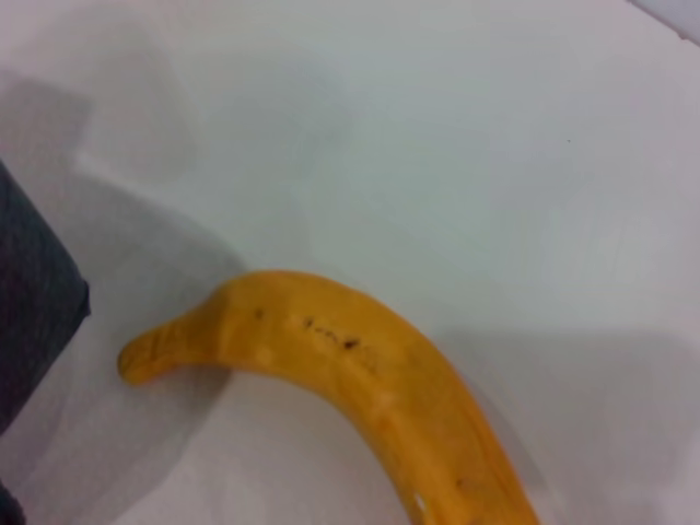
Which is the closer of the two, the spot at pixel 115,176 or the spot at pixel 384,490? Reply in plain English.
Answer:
Out of the spot at pixel 115,176 and the spot at pixel 384,490, closest to the camera is the spot at pixel 384,490.
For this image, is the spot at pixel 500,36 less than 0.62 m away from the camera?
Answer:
yes
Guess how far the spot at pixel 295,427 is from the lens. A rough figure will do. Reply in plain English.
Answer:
Along the camera's viewing axis, the spot at pixel 295,427 is 0.21 m out.
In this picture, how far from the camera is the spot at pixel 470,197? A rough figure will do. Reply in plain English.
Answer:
The z-distance from the camera to the spot at pixel 470,197 is 0.26 m.
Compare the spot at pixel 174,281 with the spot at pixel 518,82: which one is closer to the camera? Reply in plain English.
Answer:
Comparing how far the spot at pixel 174,281 and the spot at pixel 518,82 are from the camera, the nearer is the spot at pixel 174,281.
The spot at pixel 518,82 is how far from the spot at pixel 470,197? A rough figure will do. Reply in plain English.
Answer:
Taking depth into account, the spot at pixel 470,197 and the spot at pixel 518,82 are 0.06 m apart.
